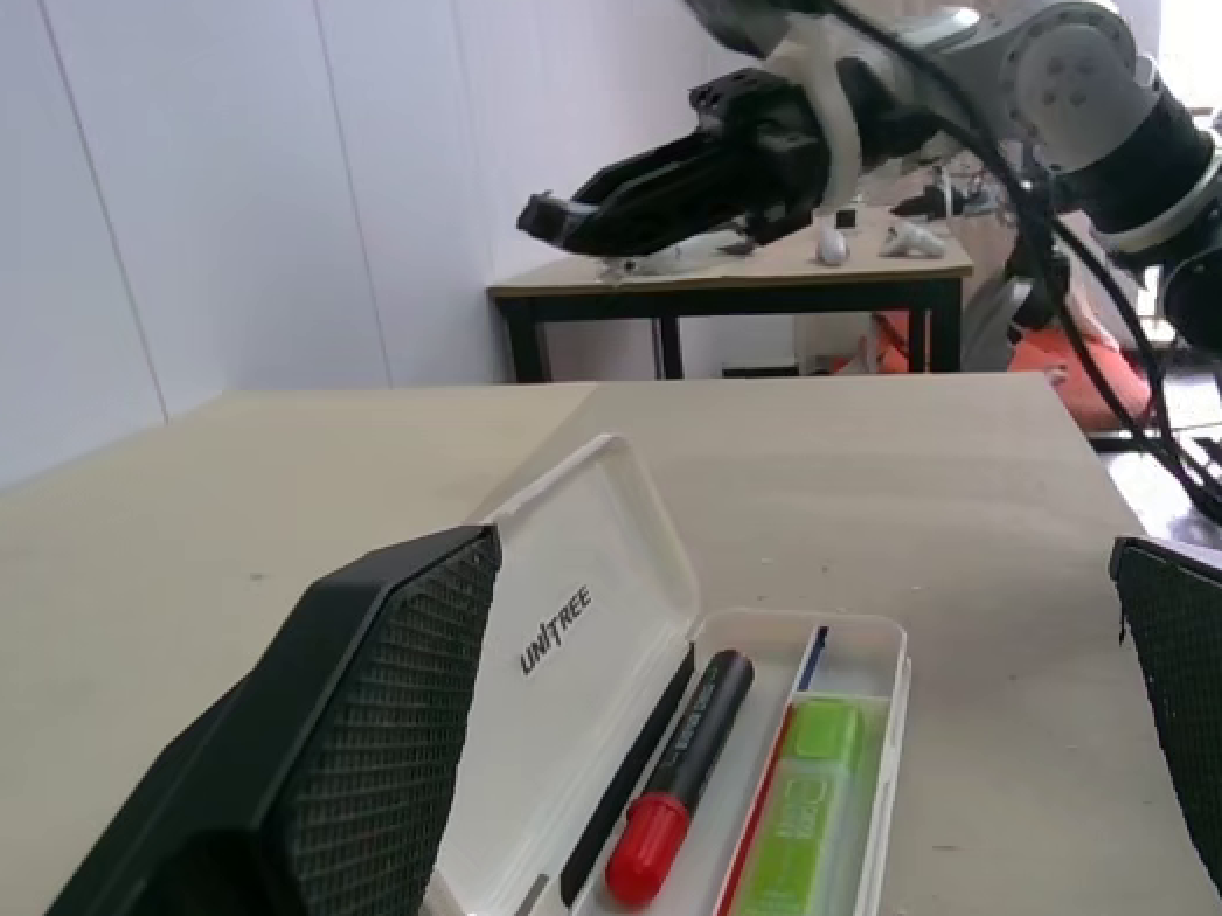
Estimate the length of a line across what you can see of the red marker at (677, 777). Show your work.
True size ≈ 1.7 cm
Edge pixels: (654, 766), (705, 790)
Apparent size = √((705 − 654)² + (790 − 766)²) = 56 px
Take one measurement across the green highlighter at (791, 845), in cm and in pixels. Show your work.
True size ≈ 2.4 cm
Edge pixels: (756, 837), (842, 857)
Apparent size = √((842 − 756)² + (857 − 837)²) = 88 px
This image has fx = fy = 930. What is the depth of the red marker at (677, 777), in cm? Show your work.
Depth = focal length × true size / apparent size = 930 × 1.7 / 56 = 28.2 cm
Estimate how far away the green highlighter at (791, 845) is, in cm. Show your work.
Depth = focal length × true size / apparent size = 930 × 2.4 / 88 = 25.4 cm
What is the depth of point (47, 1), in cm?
69.5
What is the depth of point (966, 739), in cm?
30.5
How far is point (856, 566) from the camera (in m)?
0.43
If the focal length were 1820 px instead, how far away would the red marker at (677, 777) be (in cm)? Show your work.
Depth = focal length × true size / apparent size = 1820 × 1.7 / 56 = 55.2 cm
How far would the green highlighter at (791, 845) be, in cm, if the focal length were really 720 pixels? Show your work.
Depth = focal length × true size / apparent size = 720 × 2.4 / 88 = 19.6 cm
